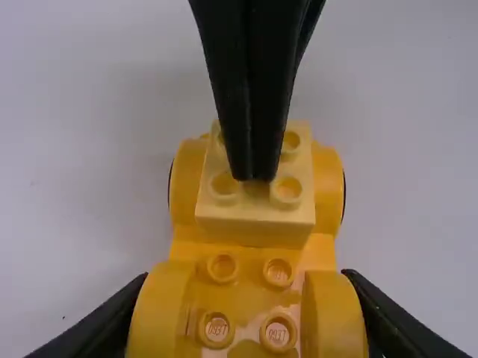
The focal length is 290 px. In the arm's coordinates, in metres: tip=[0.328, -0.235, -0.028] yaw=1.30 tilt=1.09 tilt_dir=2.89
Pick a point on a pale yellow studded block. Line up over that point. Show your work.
Pale yellow studded block: at (255, 225)
Spot straight below the gripper: (246, 287)
Offset right in the image ~ 0.004 m
Offset up in the image ~ 0.008 m
Image right, in the arm's axes = (cos(yaw), sin(yaw)) = (cos(1.30), sin(1.30)) = (0.267, 0.964)
Image up, in the arm's axes = (-sin(yaw), cos(yaw)) = (-0.964, 0.267)
Move = offset right * image right + offset up * image up = 0.004 * (0.267, 0.964) + 0.008 * (-0.964, 0.267) = (-0.007, 0.006) m
New position = tip + move = (0.328, -0.235) + (-0.007, 0.006) = (0.321, -0.229) m
Distance to move = sqrt((-0.007)**2 + 0.006**2) = 0.009 m
Lined up already (within 0.02 m)? 0.009 < 0.02, so yes
